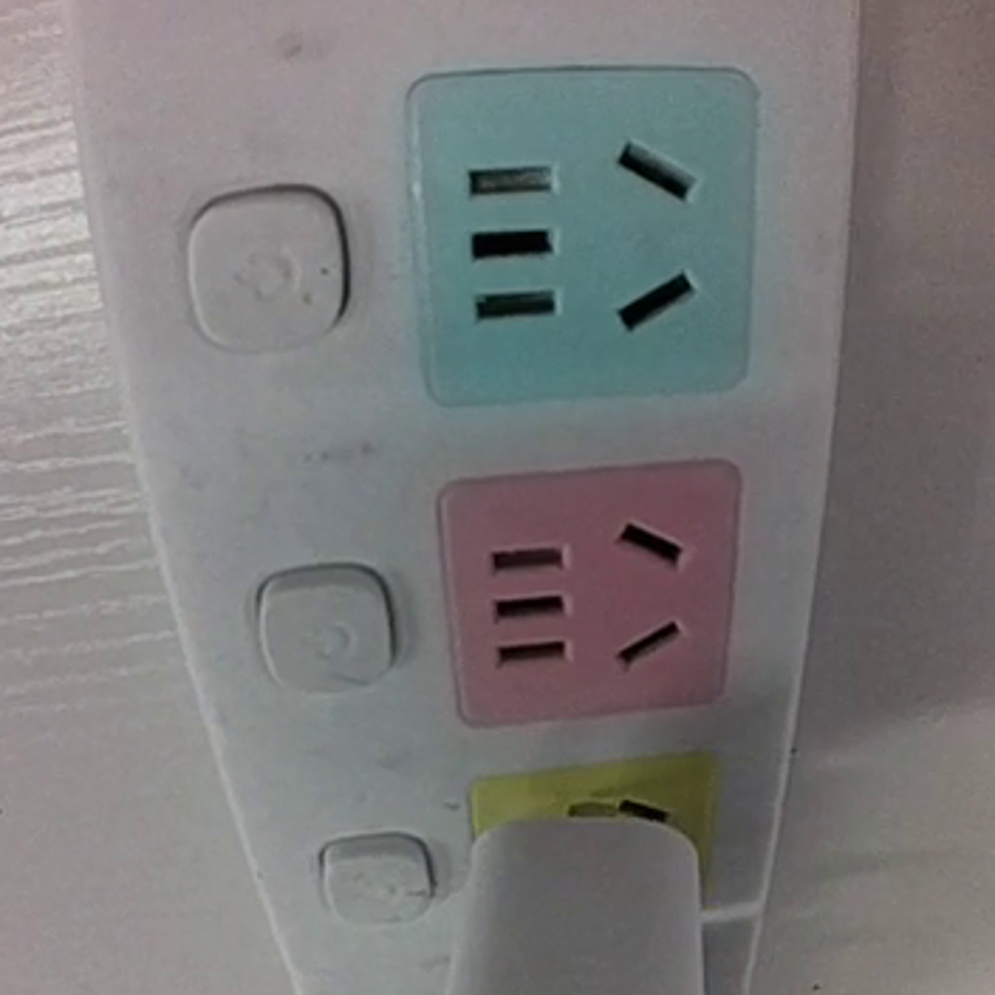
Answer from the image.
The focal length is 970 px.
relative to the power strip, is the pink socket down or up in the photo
down
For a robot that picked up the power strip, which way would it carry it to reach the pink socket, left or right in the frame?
left
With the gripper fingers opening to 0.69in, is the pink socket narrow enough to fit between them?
no
